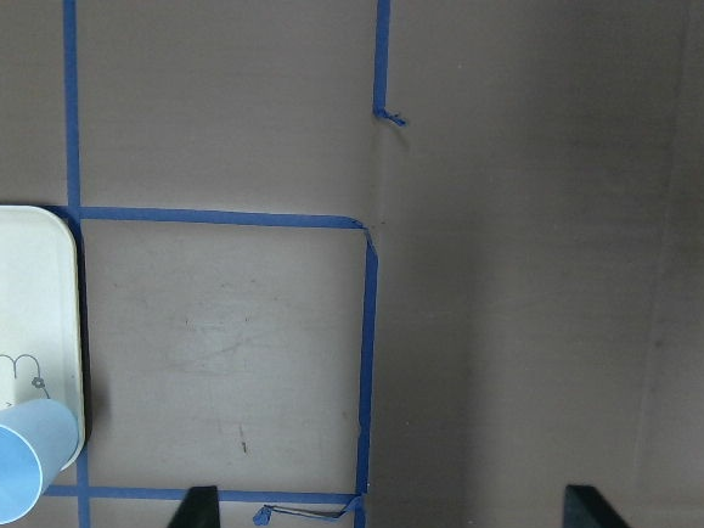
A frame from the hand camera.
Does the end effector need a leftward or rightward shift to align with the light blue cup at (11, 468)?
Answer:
Left.
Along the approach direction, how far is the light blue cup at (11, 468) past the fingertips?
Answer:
277 millimeters.
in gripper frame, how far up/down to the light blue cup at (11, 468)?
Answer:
Down 115 millimeters.
